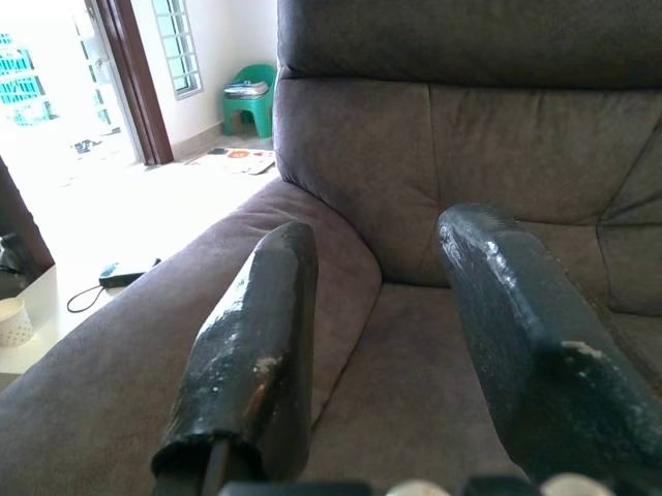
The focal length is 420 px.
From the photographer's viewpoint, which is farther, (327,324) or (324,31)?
(324,31)

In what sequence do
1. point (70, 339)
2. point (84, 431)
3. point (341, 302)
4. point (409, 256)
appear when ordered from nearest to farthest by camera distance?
point (84, 431)
point (70, 339)
point (341, 302)
point (409, 256)

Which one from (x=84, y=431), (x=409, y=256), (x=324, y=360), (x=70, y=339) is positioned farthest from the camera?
(x=409, y=256)

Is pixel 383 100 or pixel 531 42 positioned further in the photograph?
pixel 383 100

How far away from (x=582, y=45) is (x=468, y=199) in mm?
243

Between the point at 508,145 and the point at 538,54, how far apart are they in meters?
0.123

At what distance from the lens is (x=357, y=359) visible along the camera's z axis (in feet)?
1.803

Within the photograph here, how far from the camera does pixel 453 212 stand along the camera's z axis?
3.55 inches

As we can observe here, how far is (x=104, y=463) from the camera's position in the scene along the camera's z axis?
0.321 meters

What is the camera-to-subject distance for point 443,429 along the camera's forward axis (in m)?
0.438

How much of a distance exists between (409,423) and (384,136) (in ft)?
1.332

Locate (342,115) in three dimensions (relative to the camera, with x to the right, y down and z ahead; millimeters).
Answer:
(22, -199, 659)

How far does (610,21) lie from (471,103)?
0.186m

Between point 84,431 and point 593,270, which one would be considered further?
point 593,270

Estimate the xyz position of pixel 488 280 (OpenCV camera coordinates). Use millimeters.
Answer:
(27, 7, 70)

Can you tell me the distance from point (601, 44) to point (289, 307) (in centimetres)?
64.9

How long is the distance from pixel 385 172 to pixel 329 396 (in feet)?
1.117

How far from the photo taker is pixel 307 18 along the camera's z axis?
2.104 feet

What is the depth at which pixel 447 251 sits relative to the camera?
93 millimetres

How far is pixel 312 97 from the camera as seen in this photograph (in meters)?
0.681

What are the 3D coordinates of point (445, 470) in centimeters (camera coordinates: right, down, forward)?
(11.3, 22.3, 40.1)

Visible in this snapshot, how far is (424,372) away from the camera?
507 millimetres

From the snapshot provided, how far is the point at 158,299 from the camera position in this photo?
46.4cm
